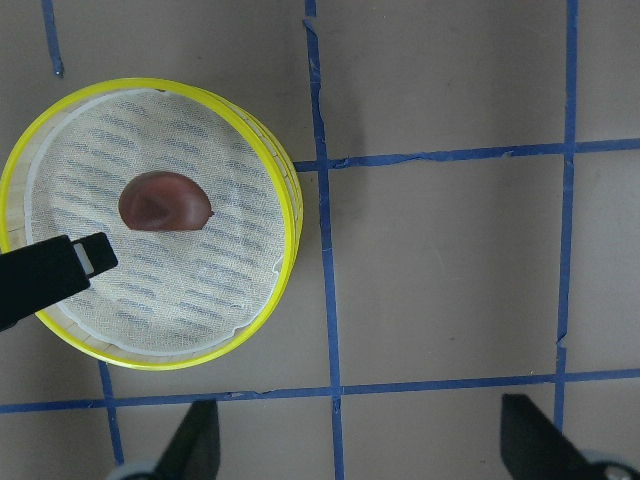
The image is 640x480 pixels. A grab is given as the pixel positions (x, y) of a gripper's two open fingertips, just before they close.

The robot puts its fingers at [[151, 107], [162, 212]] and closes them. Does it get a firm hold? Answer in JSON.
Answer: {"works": false, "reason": "finger_hits_object"}

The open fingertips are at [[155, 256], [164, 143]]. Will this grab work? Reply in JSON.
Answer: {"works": true}

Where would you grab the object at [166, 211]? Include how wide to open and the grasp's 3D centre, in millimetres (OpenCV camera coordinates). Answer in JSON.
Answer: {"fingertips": [[164, 158], [164, 243]], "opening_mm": 67, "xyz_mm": [-124, -30, 365]}

